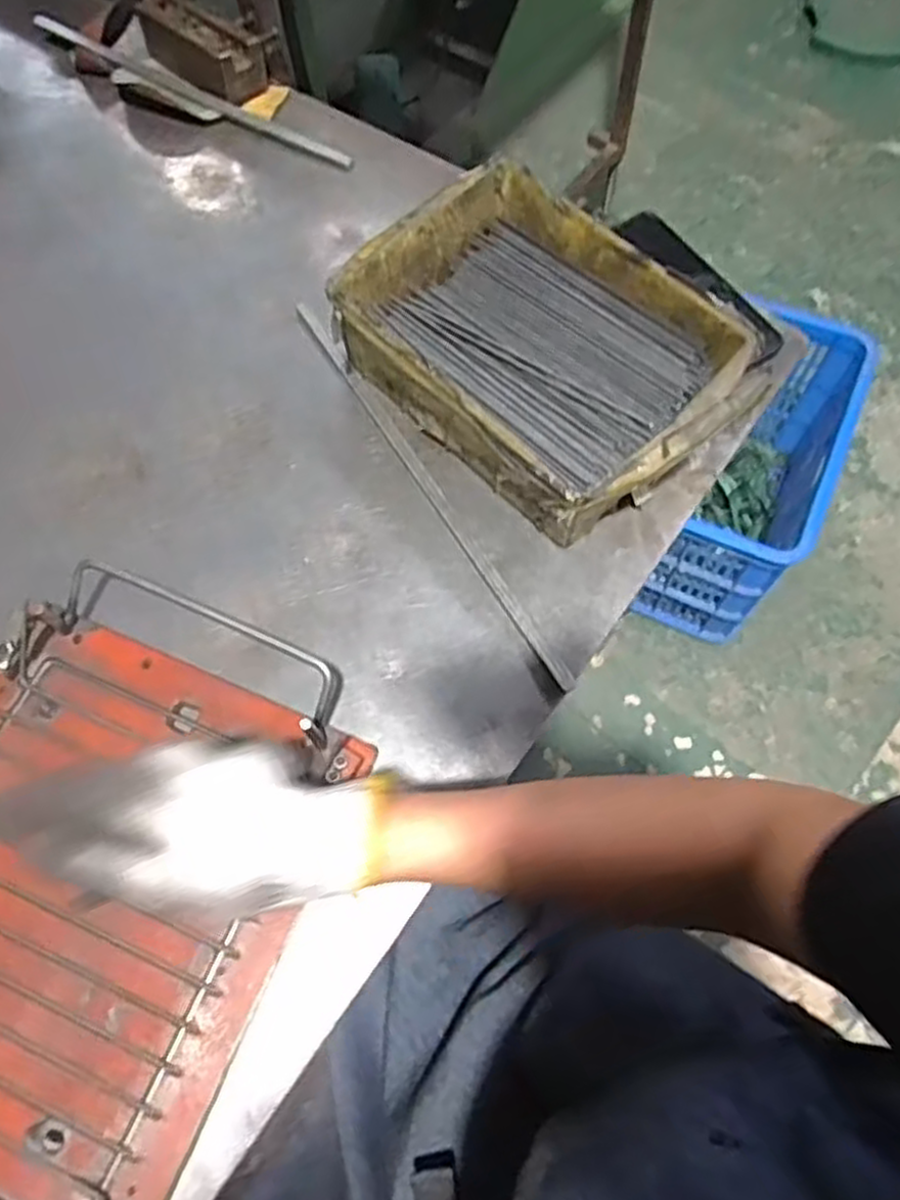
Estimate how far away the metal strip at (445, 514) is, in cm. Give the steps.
Endpoints: (299, 304), (571, 690)
True span ≈ 33.0 cm
Apparent span = √((571 − 299)² + (690 − 304)²) = 472 px
Focal length ≈ 790 px
Distance = focal length × true span / apparent span = 790 × 33.0 / 472 = 55.2 cm
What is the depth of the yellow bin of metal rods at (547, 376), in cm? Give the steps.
Endpoints: (389, 226), (673, 472)
True span ≈ 26.1 cm
Apparent span = √((673 − 389)² + (472 − 226)²) = 376 px
Distance = focal length × true span / apparent span = 790 × 26.1 / 376 = 54.8 cm
